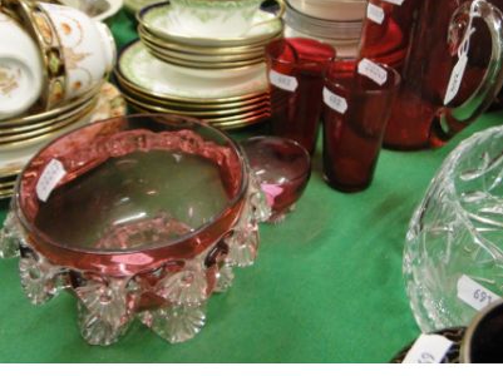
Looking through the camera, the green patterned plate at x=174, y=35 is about 79.2 cm away.
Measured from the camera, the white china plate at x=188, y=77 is 83.1 cm away.
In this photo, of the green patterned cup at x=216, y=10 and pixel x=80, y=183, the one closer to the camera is pixel x=80, y=183.
